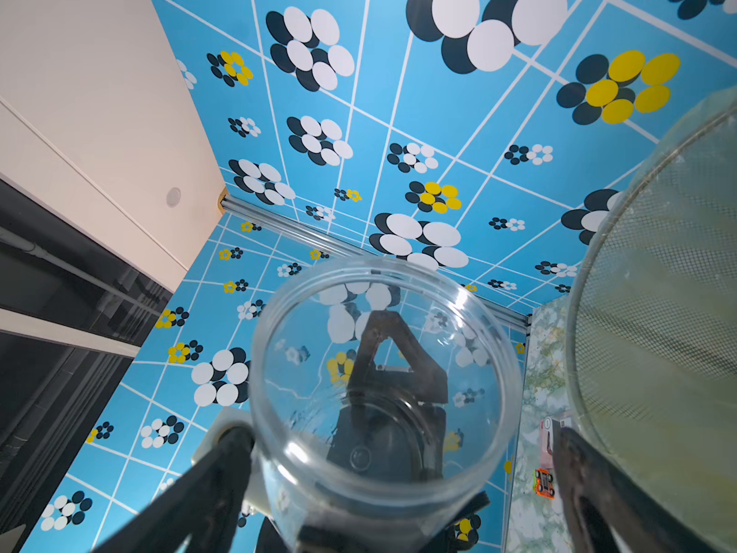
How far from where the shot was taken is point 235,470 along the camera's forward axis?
97 mm

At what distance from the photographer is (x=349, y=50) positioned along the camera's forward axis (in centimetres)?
43.7

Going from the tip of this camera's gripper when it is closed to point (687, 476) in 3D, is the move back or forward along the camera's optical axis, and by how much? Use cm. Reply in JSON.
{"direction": "forward", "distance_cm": 7.6}

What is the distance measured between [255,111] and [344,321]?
61.7 cm

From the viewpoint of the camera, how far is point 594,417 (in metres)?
0.231

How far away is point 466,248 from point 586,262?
44.5 cm

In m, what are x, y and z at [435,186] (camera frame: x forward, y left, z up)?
(0.611, -0.139, 0.169)

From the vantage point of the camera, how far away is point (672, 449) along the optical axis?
20.4 centimetres

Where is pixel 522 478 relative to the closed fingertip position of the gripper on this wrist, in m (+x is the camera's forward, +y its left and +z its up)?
(0.589, -0.344, -0.380)

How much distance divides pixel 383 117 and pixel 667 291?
44.2cm

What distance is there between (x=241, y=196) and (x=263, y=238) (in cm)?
12.5

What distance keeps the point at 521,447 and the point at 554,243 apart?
0.458 m

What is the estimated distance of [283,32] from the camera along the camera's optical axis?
0.454m

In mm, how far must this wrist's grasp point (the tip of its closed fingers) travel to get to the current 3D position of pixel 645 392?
281

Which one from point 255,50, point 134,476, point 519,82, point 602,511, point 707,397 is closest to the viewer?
point 602,511

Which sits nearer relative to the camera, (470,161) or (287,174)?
(470,161)

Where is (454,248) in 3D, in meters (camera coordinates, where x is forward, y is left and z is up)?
(0.755, -0.219, 0.066)

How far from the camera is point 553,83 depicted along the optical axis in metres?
0.375

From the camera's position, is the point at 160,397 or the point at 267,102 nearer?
the point at 267,102

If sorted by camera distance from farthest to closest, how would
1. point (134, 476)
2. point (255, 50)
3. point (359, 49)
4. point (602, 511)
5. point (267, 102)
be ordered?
point (134, 476) > point (267, 102) > point (255, 50) > point (359, 49) > point (602, 511)

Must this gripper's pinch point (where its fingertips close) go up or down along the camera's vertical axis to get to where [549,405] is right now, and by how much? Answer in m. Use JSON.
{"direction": "down", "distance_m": 0.219}

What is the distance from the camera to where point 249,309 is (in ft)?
2.879

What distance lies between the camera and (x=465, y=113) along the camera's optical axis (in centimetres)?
45.8

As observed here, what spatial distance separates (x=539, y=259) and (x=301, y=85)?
0.585 m

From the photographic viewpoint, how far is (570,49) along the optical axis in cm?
33.6

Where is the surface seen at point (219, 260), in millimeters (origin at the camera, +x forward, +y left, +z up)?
(910, 417, 44)

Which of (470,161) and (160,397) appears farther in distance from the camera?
(160,397)
